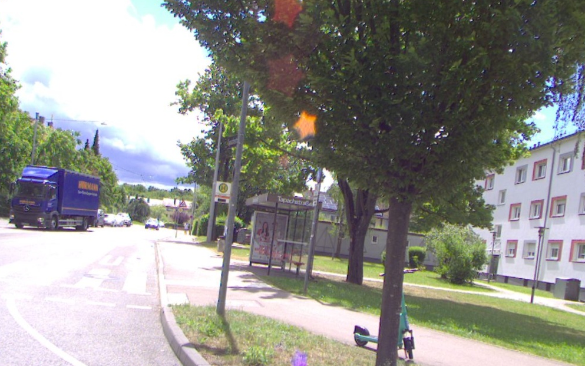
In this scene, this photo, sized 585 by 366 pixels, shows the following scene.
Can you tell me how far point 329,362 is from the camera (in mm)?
6861

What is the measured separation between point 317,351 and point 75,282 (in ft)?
24.1

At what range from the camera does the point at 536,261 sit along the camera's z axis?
40417 mm

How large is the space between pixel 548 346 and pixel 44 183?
3314 centimetres

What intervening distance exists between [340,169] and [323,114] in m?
0.62

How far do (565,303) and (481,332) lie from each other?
2110 centimetres

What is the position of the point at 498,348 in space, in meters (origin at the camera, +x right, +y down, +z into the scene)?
(3.47, 2.66, 9.60)

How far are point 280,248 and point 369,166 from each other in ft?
55.2

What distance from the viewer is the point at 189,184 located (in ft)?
148

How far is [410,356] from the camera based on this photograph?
799cm

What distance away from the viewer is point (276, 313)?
1068 centimetres

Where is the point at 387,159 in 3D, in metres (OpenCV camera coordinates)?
(0.86, -0.20, 5.35)

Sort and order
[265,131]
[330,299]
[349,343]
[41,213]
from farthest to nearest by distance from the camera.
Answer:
[41,213]
[265,131]
[330,299]
[349,343]

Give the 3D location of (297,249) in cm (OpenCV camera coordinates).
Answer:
(22, 246, 2237)

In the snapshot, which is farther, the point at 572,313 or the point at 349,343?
the point at 572,313

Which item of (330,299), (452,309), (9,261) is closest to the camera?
(330,299)

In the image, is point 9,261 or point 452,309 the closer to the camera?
point 9,261

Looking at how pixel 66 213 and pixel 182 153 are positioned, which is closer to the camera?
pixel 66 213

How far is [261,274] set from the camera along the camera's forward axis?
18.4 meters

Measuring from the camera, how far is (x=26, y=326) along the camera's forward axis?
7521 mm

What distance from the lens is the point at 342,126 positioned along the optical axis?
5.86 meters

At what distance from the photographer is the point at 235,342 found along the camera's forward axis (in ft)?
24.3

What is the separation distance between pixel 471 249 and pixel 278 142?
16.3m
